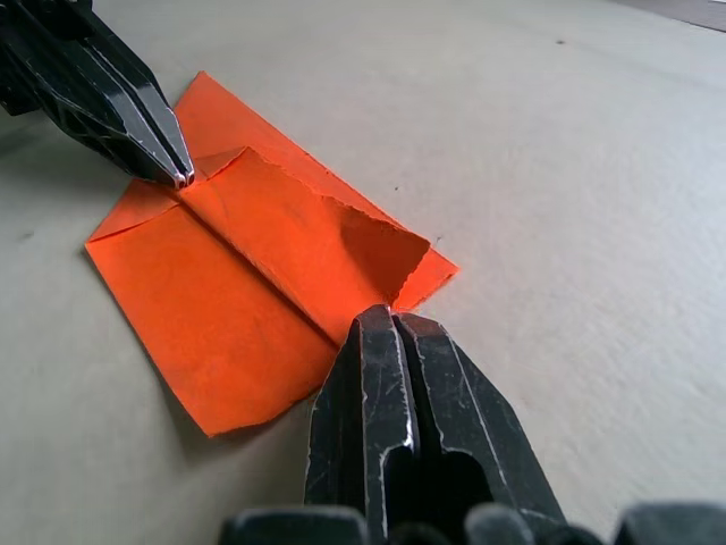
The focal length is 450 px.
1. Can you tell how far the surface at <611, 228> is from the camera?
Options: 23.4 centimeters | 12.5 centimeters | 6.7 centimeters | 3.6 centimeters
12.5 centimeters
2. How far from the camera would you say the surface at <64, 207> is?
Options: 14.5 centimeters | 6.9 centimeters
14.5 centimeters
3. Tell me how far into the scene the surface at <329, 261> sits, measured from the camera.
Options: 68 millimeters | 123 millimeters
123 millimeters
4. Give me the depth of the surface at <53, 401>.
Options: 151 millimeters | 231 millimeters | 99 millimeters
99 millimeters
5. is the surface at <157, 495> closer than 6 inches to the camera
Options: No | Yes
Yes
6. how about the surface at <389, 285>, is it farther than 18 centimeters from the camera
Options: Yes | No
No
